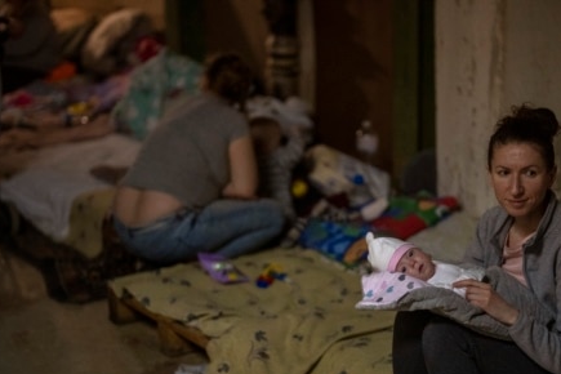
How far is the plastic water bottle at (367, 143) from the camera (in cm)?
681.2
